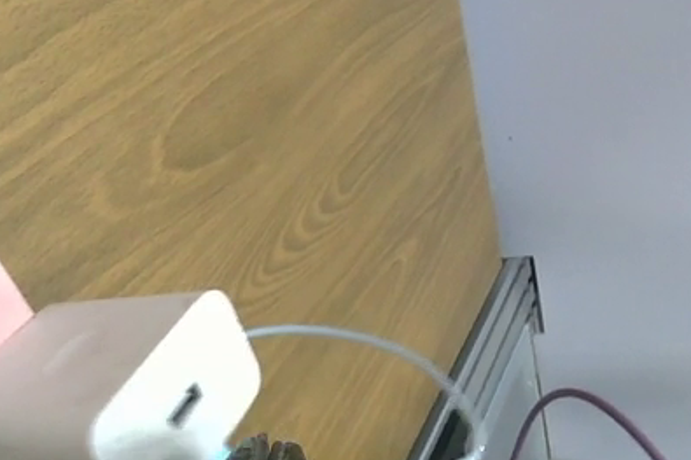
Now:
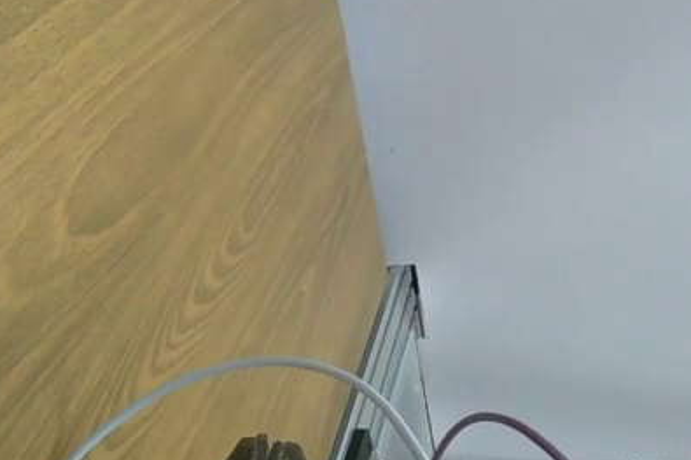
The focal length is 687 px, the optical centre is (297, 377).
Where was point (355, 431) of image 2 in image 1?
[454, 410]
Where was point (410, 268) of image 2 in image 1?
[528, 261]
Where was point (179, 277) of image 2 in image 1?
[268, 223]
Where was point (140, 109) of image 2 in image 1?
[239, 67]
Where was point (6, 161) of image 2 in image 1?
[112, 96]
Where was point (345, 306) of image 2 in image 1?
[448, 285]
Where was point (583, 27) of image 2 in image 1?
out of view
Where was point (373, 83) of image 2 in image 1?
[492, 70]
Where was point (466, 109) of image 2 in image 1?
[588, 93]
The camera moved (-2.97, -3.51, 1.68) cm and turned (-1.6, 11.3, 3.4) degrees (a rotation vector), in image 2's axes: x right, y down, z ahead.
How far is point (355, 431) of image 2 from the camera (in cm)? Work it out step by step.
Match in image 1: (454, 410)
Lens distortion: small
Without the rotation = (454, 410) rotated by (1.6, -11.3, -3.4) degrees = (317, 385)
Parallax in y = 385 - 431 = -46 px
Pixels from centre = 385 - 377 = 8 px
Depth = (focal length * move down - pixels from centre * move ahead) / parallax = (687 * (-3.51) - 8 * 1.68) / (-46) = (-2411.37 - 13.44) / (-46) = -2424.81 / (-46) = 52.7 cm
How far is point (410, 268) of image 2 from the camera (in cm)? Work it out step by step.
Match in image 1: (528, 261)
Lens distortion: small
Without the rotation = (528, 261) rotated by (1.6, -11.3, -3.4) degrees = (378, 238)
Parallax in x = 378 - 410 = -32 px
Pixels from centre = 378 - 297 = 81 px
Depth = (focal length * move right - pixels from centre * move ahead) / parallax = (687 * (-2.97) - 81 * 1.68) / (-32) = (-2040.39 - 136.08) / (-32) = -2176.47 / (-32) = 68.0 cm
